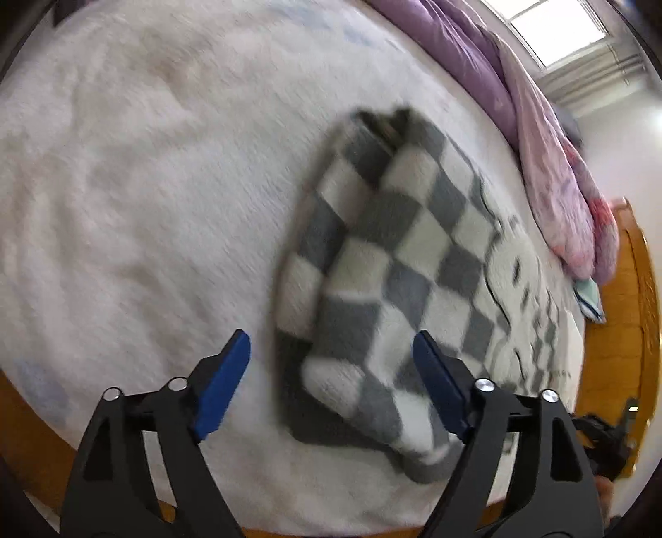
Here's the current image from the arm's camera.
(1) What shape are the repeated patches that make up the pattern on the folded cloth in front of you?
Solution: Squares
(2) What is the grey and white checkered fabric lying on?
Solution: A whitish, fuzzy bed cover
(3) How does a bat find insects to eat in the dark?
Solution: Most insect-eating bats make high-pitched calls and listen for the echoes that bounce back.
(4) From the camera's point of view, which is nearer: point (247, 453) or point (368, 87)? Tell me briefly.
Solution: The nearer one is point (247, 453).
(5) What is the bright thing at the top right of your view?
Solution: It's a window with daylight coming through.
